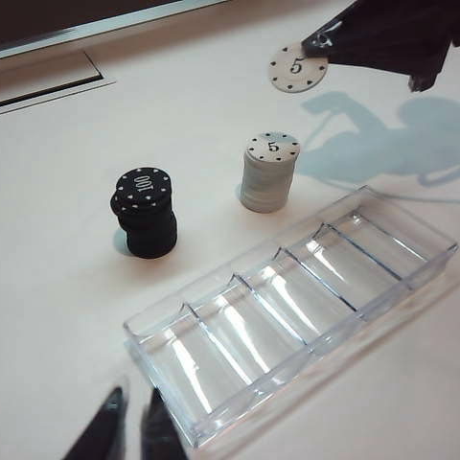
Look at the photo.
> how far forward along the gripper's pointing direction is the chip at pixel 297,68 relative to the finger tips
Measure in centimetres.
approx. 23.6cm
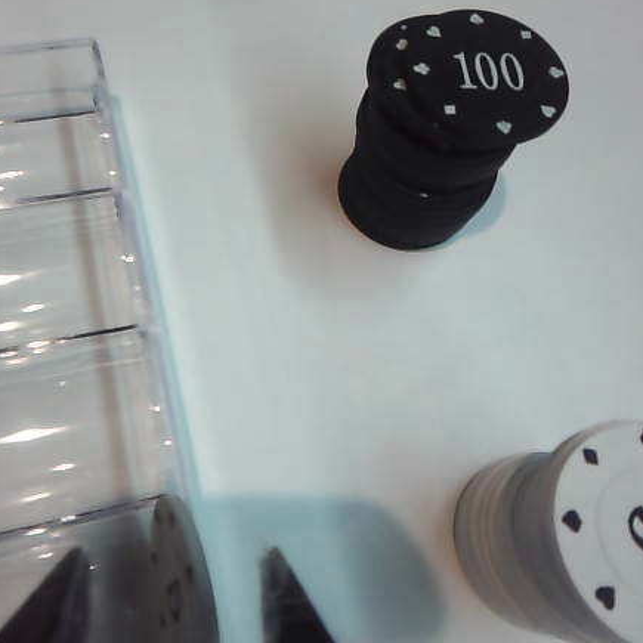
> how far forward along the gripper's pointing direction is the chip at pixel 179,584 relative to the finger tips
Measure in centimetres.
approx. 1.5cm
